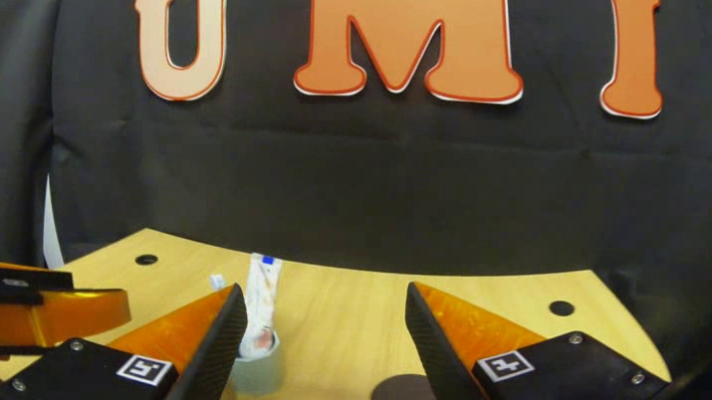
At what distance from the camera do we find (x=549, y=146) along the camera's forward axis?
452 millimetres

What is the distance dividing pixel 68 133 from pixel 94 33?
28.6 cm

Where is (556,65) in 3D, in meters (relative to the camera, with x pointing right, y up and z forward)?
(0.330, 0.223, 0.394)

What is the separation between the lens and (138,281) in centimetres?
43.9

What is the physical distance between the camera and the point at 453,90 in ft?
1.459

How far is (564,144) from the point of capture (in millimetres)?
445

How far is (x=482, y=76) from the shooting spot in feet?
1.399

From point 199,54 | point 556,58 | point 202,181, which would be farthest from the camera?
point 202,181

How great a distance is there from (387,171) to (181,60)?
462mm

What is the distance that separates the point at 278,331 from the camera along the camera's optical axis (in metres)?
0.394

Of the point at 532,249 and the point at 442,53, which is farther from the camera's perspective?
the point at 532,249

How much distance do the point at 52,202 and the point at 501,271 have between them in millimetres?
1091

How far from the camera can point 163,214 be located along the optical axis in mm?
655

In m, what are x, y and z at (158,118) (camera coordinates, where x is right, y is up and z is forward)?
(-0.411, 0.181, 0.555)

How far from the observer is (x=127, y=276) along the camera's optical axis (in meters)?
0.445

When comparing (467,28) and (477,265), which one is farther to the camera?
(477,265)

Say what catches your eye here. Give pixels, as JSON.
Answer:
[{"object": "dark round coaster", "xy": [403, 396]}, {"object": "cup", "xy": [258, 373]}]

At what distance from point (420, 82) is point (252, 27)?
1.018 ft
